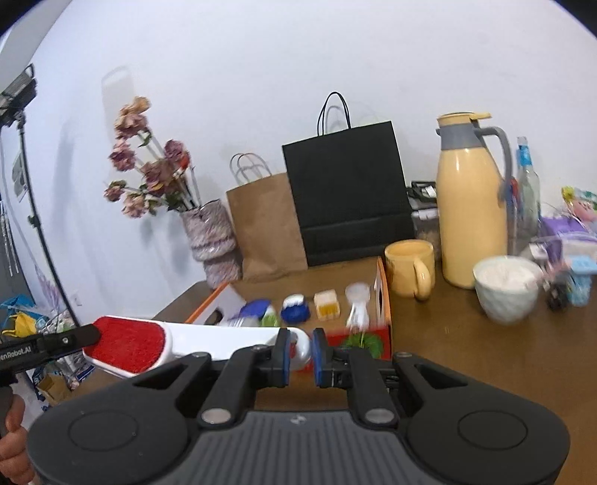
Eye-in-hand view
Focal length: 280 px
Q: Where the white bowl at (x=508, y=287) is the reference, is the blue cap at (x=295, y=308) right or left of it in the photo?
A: left
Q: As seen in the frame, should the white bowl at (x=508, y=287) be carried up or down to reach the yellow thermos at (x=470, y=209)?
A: up
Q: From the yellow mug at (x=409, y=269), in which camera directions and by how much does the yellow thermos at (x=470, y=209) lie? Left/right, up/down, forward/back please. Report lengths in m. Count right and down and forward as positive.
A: [0.092, -0.099, -0.070]
